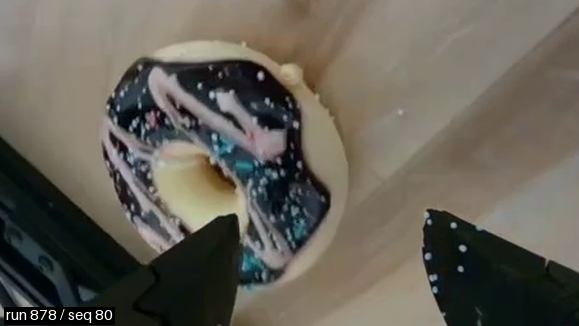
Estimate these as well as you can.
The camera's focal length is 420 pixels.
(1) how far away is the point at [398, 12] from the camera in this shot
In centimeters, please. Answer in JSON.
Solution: {"estimate_cm": 11.4}
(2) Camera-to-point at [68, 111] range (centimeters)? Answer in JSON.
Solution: {"estimate_cm": 19.0}
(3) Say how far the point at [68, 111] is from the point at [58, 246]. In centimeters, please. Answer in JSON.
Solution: {"estimate_cm": 7.0}
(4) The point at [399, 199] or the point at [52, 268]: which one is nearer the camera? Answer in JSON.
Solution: {"estimate": "point at [399, 199]"}
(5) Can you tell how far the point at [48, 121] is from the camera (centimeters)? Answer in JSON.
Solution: {"estimate_cm": 20.0}
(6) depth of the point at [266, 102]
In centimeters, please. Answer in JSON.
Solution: {"estimate_cm": 11.0}
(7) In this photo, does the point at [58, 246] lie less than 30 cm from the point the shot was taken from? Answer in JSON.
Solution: {"estimate": true}
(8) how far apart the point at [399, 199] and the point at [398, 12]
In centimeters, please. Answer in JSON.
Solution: {"estimate_cm": 6.0}
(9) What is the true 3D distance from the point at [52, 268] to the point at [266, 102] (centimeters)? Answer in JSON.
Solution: {"estimate_cm": 16.8}
